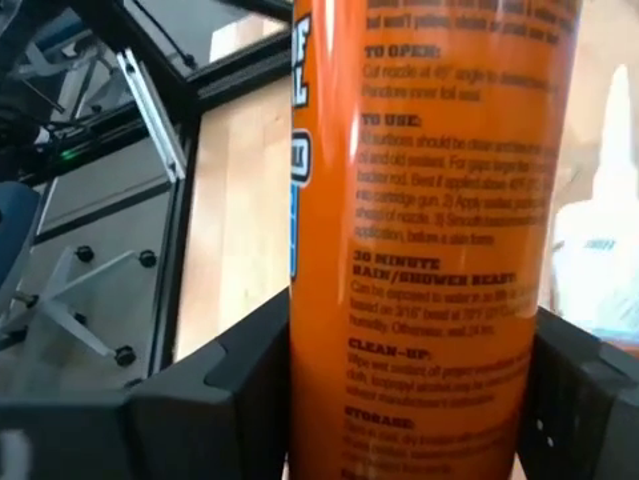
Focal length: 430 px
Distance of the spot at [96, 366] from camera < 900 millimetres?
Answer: No
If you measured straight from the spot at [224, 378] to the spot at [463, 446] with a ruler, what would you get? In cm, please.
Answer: 3.9 centimetres
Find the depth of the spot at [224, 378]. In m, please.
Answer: 0.063 metres
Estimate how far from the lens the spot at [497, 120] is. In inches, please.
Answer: 2.3 inches
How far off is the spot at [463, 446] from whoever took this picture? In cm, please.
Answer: 6.7 centimetres
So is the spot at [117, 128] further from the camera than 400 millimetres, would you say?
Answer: Yes
